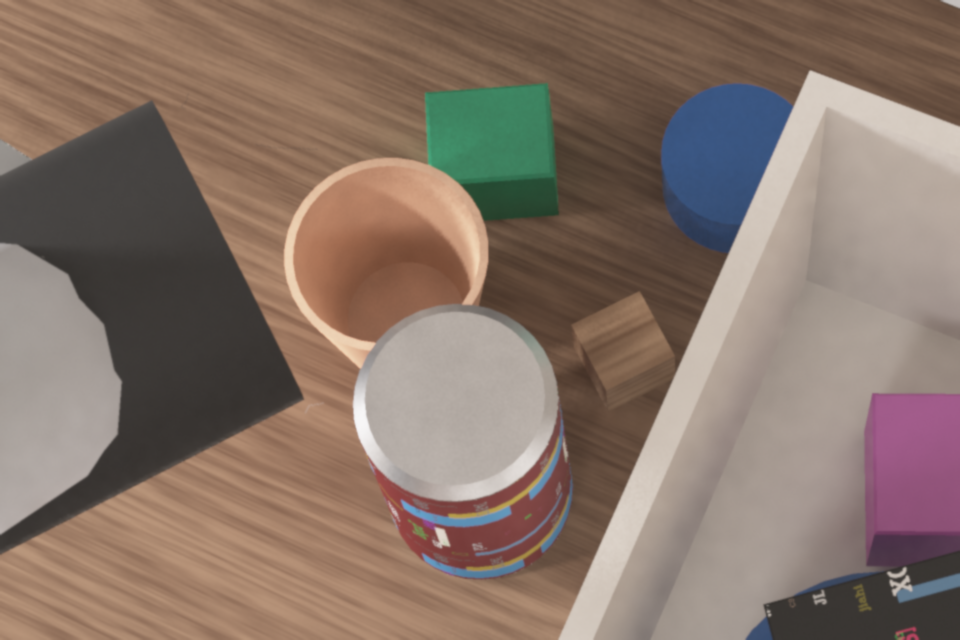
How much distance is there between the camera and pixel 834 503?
3.297ft

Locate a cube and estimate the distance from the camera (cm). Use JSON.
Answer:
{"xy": [623, 351], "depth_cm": 100.2}

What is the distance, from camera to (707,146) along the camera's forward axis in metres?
1.019

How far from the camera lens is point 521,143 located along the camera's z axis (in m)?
1.013

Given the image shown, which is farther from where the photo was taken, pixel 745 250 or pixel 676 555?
pixel 676 555

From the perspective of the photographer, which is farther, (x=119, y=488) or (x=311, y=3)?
(x=311, y=3)

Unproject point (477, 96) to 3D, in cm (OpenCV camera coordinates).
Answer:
(-0.1, -8.1, 102.0)

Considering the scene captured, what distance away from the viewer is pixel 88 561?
1.021 meters

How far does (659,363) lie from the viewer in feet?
3.281

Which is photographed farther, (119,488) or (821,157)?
(821,157)

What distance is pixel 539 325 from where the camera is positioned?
103.6cm

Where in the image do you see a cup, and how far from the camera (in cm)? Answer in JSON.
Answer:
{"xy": [383, 250], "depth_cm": 103.2}

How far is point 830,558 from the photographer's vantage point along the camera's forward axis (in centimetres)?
99.9

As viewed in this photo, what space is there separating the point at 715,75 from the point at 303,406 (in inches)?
7.84

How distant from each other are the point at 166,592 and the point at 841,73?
1.038ft

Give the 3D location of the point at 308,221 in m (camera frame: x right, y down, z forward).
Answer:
(-0.060, -0.034, 0.980)

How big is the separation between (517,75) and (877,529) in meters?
0.234

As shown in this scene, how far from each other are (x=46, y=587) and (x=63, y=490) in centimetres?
27.5

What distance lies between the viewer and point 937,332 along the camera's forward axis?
3.352ft
